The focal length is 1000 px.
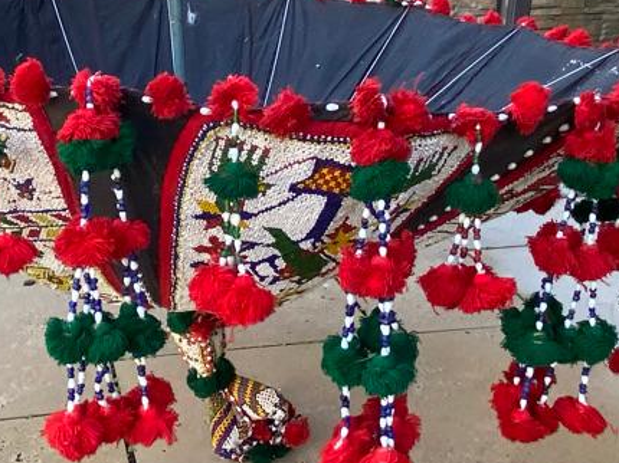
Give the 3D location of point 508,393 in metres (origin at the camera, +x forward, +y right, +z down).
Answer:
(1.73, 0.34, 0.28)

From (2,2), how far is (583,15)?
17.5 feet

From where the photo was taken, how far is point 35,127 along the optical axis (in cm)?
146

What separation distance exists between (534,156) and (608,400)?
58.9 inches

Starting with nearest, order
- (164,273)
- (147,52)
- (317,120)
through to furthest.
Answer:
1. (317,120)
2. (164,273)
3. (147,52)

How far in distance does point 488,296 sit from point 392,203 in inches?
7.9

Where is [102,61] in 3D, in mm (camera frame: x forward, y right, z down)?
(2548, -530, -436)

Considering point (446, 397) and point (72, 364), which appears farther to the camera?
point (446, 397)

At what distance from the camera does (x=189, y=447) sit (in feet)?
8.31

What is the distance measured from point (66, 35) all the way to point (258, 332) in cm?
115

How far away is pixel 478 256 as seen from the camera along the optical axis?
163 cm

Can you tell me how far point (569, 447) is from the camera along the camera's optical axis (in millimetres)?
2641

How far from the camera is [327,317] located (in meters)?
3.35

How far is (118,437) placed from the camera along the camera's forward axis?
1.67 metres

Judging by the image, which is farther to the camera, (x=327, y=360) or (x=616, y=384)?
(x=616, y=384)

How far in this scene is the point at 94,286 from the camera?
1.54m

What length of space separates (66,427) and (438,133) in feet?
2.45

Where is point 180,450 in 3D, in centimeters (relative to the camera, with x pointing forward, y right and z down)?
(252, -33, 56)

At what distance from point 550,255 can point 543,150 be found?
0.17 m

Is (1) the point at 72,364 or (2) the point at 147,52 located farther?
(2) the point at 147,52

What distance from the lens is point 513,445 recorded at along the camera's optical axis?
2.63 m

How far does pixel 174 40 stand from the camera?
78.9 inches

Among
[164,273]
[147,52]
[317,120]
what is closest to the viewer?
[317,120]
